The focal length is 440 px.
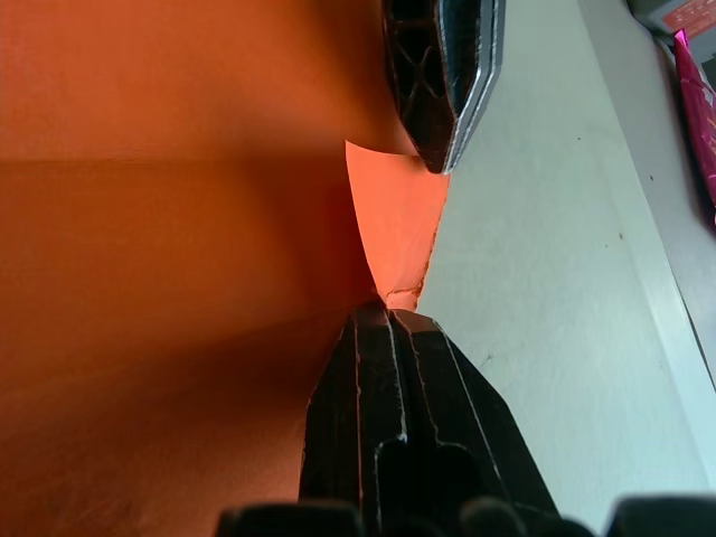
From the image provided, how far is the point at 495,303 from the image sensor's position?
0.468ft

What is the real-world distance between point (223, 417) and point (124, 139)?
0.058 metres

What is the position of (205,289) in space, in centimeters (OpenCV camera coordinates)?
(-3.1, 0.5, 8.8)

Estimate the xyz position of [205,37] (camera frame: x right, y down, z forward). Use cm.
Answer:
(-3.6, -5.4, 10.3)

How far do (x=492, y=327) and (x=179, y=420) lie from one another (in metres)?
0.096

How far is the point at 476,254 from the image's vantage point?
0.471ft

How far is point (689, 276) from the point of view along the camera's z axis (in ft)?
0.897

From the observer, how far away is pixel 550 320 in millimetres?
159

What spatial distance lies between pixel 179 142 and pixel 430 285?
0.243ft

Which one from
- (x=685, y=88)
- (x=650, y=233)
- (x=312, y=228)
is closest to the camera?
(x=312, y=228)

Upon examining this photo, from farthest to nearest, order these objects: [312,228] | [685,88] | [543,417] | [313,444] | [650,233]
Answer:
1. [685,88]
2. [650,233]
3. [543,417]
4. [312,228]
5. [313,444]

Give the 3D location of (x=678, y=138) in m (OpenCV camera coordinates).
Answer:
(0.268, -0.106, 0.361)

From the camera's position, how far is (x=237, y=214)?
0.315 ft

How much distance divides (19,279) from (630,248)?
0.819 ft

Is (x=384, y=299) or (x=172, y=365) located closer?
(x=172, y=365)

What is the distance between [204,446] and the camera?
3.13 inches

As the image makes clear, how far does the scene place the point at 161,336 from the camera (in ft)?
0.265

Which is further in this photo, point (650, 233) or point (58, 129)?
point (650, 233)

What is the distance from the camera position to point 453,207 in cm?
14.3

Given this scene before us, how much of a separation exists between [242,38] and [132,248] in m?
0.062

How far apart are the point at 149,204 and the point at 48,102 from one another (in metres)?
0.025

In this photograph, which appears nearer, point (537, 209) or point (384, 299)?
point (384, 299)

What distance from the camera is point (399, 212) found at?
121 millimetres
